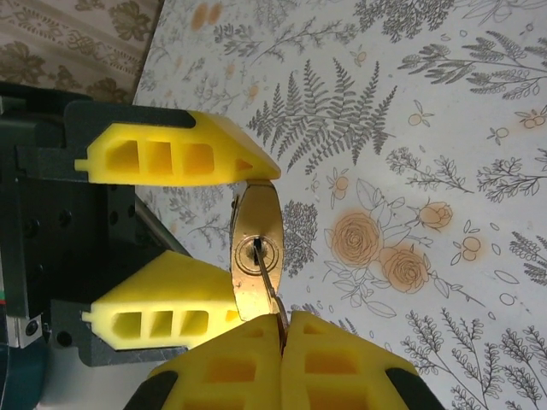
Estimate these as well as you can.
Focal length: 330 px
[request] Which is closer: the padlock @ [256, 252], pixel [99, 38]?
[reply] padlock @ [256, 252]
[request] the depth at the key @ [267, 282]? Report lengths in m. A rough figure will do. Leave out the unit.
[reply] 0.11
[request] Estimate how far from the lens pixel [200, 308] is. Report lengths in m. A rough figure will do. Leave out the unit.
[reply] 0.12
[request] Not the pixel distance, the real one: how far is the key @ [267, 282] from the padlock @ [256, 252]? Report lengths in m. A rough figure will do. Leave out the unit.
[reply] 0.01
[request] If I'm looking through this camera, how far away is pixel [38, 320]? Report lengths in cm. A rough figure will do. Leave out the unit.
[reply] 12
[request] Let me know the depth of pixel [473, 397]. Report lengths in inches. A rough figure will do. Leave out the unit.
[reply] 7
